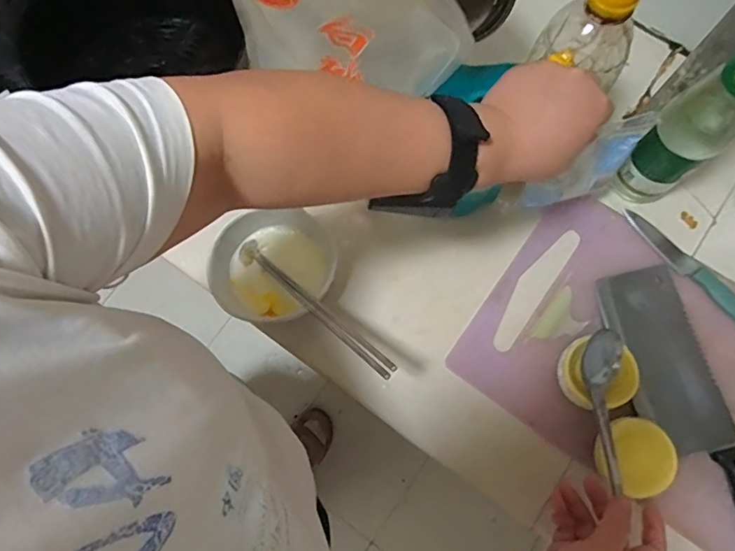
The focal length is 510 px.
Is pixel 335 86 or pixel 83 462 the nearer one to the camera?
pixel 83 462

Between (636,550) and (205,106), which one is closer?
(205,106)

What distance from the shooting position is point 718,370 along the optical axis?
0.530m

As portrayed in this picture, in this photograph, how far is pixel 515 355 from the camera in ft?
1.744

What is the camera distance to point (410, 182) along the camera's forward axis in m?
0.328

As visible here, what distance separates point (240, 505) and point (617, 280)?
0.453m

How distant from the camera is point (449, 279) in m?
0.562

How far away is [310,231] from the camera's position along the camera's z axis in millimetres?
555

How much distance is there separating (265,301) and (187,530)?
327 millimetres

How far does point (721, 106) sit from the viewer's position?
1.484ft

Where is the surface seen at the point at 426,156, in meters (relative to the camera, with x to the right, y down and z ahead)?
(0.036, -0.073, 0.314)

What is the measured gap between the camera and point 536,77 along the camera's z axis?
36.2 cm

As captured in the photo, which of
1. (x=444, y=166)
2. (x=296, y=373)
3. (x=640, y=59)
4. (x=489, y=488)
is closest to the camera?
(x=444, y=166)

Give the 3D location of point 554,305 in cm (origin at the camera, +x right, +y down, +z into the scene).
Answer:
(19.3, 3.1, 53.4)

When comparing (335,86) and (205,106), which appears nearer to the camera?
(205,106)

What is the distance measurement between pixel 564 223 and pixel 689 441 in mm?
246

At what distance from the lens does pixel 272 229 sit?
54.7 cm

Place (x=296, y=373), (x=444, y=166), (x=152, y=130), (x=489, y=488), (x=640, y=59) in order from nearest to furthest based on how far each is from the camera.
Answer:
1. (x=152, y=130)
2. (x=444, y=166)
3. (x=489, y=488)
4. (x=640, y=59)
5. (x=296, y=373)

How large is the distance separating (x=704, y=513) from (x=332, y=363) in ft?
1.248

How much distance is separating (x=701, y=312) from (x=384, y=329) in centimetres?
32.9

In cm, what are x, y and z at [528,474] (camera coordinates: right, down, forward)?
(15.9, 19.8, 51.2)

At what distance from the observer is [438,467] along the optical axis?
122.9cm

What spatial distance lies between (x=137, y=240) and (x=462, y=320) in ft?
1.254
